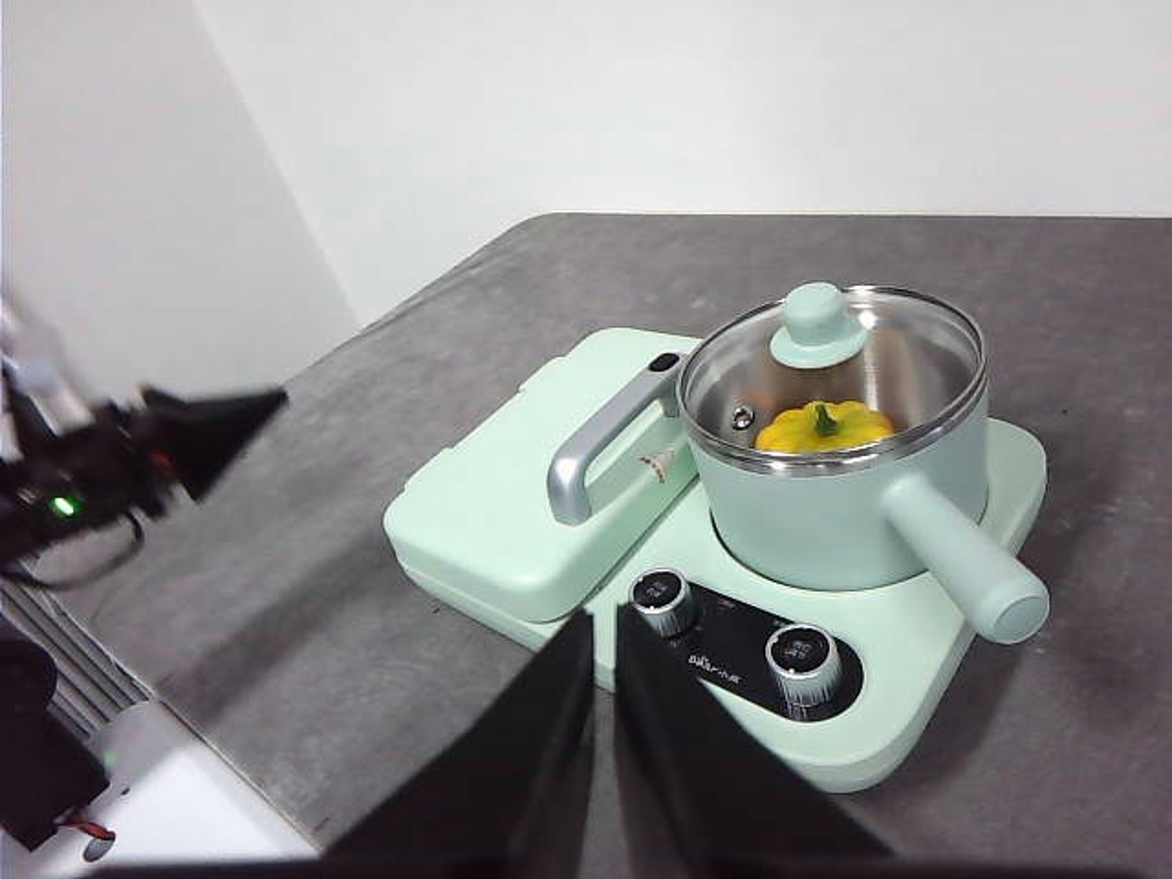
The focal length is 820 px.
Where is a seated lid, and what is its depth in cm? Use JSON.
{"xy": [828, 350], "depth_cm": 40.6}
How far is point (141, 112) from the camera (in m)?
1.404
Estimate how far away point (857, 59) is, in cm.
80.3
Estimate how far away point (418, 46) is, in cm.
116.6
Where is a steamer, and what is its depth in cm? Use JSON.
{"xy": [834, 497], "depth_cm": 38.9}
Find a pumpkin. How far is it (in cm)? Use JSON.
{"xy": [823, 427], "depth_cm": 44.1}
